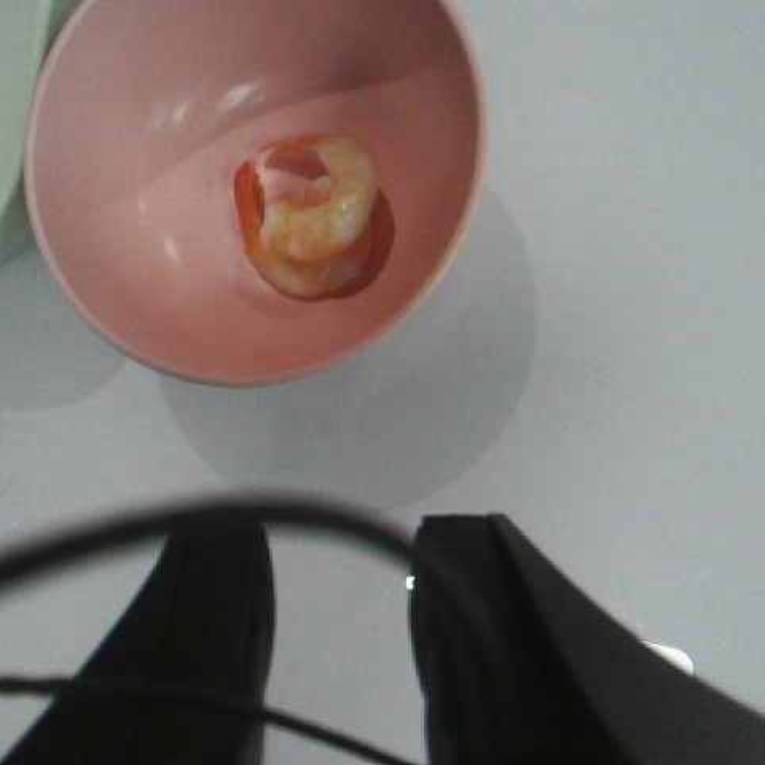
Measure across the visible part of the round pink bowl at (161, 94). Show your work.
Actual span ≈ 13.1 cm
Edge pixels: (27, 192), (477, 192)
Span in pixels = 477 − 27 = 450 px
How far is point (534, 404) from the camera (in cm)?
26.2
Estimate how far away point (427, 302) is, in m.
0.271
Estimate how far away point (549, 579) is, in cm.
9.4
